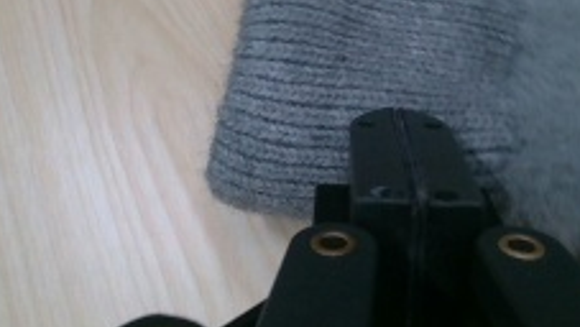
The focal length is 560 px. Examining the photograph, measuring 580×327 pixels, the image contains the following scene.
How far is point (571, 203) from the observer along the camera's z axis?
104mm

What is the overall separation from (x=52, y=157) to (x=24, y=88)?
0.03m

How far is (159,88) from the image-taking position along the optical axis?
0.16 meters

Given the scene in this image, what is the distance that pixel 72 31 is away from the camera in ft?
0.57

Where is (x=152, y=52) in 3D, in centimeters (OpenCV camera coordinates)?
(-4.0, -3.3, 16.5)

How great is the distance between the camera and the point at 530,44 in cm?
12.6

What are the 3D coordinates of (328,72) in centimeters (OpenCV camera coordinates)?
(0.8, -2.0, 11.9)

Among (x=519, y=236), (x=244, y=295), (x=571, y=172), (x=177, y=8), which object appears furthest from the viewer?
(x=177, y=8)

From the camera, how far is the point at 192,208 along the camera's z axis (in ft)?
0.48

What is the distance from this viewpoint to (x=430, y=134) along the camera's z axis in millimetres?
97

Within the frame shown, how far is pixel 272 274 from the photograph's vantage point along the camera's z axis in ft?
0.45

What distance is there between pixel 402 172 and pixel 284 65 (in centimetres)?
4.4

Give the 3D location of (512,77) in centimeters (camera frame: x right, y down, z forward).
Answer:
(5.1, -1.9, 12.2)

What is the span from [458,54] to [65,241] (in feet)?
0.36

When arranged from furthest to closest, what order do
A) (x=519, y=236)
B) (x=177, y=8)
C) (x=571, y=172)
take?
(x=177, y=8) > (x=571, y=172) > (x=519, y=236)

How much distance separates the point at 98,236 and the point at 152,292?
2.2 centimetres

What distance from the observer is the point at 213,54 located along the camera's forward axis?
0.16 m

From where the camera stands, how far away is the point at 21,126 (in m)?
0.17

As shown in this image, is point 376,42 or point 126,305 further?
point 126,305

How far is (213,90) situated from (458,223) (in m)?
0.10

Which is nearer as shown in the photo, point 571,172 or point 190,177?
point 571,172

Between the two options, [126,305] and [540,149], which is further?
[126,305]

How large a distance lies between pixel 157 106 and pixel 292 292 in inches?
4.17
